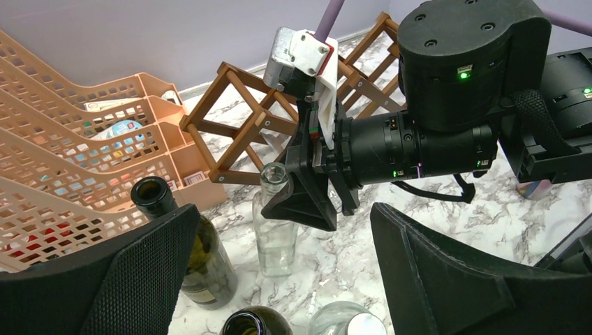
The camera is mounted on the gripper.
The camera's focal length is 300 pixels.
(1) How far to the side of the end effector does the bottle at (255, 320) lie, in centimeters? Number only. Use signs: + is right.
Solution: -3.3
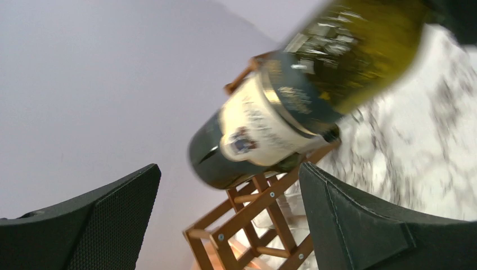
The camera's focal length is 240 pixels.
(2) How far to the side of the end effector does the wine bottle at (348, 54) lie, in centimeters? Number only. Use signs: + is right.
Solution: +7.2
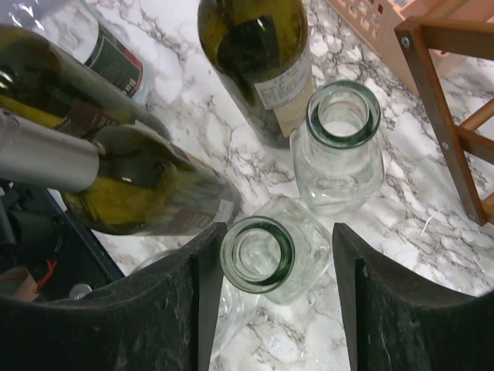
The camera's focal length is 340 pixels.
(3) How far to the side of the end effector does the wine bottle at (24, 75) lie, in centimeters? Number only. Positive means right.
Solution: -17.9
